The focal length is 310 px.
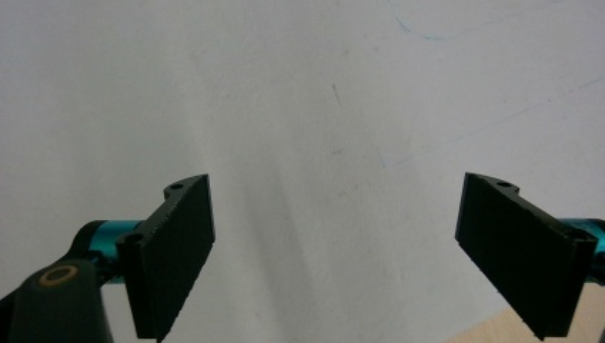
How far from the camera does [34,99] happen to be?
0.606 ft

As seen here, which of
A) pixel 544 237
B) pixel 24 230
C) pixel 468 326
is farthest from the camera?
pixel 468 326

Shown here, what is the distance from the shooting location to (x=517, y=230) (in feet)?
0.253

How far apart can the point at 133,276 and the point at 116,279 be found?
0.042ft

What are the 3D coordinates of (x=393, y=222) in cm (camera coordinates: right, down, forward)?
(6.2, 3.5, 21.1)

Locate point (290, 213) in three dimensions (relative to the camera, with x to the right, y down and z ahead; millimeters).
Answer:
(-8, 27, 201)

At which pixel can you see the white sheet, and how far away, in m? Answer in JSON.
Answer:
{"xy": [300, 107], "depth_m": 0.209}

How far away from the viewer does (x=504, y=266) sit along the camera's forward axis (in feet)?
0.268

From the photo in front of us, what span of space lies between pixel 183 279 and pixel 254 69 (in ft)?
0.523

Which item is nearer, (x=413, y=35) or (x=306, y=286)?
(x=306, y=286)

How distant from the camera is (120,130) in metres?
0.190

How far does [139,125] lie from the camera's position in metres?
0.193

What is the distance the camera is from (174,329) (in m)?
0.184

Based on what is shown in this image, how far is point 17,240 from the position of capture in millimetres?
176

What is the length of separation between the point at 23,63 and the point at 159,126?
86 millimetres

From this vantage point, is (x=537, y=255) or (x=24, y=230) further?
(x=24, y=230)

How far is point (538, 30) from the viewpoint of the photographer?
0.804 feet

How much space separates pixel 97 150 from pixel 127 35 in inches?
3.00
